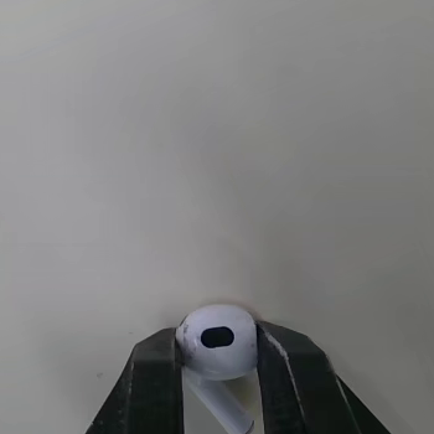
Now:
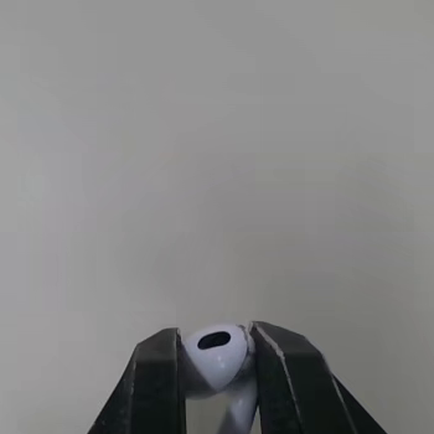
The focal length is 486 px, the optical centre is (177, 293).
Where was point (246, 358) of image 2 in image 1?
moved
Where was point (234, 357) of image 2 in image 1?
moved
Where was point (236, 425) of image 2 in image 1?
moved
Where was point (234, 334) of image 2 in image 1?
moved
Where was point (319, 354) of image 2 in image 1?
on the gripper
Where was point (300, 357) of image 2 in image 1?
on the gripper
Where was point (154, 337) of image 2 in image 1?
on the gripper
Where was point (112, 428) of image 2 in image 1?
on the gripper
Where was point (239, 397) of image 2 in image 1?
moved
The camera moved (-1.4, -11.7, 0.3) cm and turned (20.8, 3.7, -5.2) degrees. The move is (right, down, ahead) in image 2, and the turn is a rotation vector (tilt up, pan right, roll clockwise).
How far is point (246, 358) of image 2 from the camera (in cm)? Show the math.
Match in image 1: it moved, so can't triangulate
Depth by eye ≈ 8.8 cm
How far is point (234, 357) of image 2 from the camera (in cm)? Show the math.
Match in image 1: it moved, so can't triangulate
Depth by eye ≈ 8.5 cm
